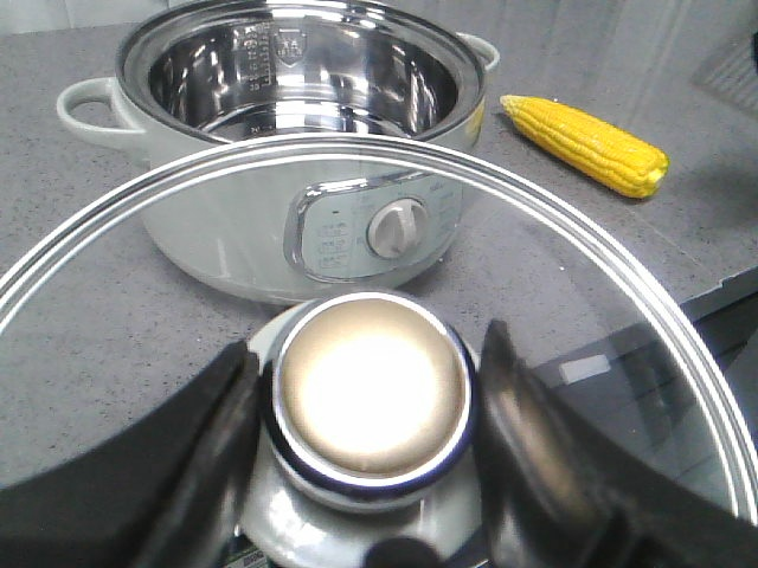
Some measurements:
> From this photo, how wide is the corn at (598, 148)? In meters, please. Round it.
0.05 m
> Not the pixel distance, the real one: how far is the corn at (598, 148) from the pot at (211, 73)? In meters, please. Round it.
0.34 m
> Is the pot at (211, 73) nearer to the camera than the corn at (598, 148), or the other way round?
the pot
